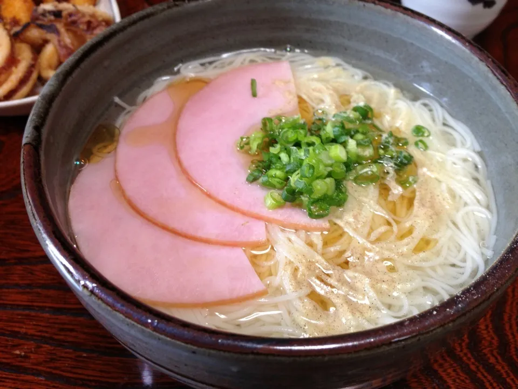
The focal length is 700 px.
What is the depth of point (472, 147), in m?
0.296
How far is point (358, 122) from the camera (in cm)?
29.2
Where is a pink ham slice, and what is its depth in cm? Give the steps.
Position in the image: (152, 250)
Opposite edges: (68, 201), (246, 299)
Span in pixels = sqrt((246 - 68)^2 + (299 - 201)^2) = 203 px
Actual span ≈ 7.1 cm
Distance from the camera = focal length * actual span / span in pixels = 700 * 7.1 / 203 = 24.5 cm
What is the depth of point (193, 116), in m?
0.287
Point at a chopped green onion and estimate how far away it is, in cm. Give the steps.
Position in the image: (324, 156)
Opposite edges: (250, 165), (426, 147)
Span in pixels = sqrt((426 - 250)^2 + (165 - 147)^2) = 177 px
Actual span ≈ 6.9 cm
Distance from the camera = focal length * actual span / span in pixels = 700 * 6.9 / 177 = 27.3 cm
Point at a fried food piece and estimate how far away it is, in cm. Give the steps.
Position in the image: (25, 84)
Opposite edges: (13, 99), (38, 65)
Span in pixels = sqrt((38 - 13)^2 + (99 - 65)^2) = 42 px
Actual span ≈ 2.0 cm
Distance from the camera = focal length * actual span / span in pixels = 700 * 2.0 / 42 = 33.3 cm
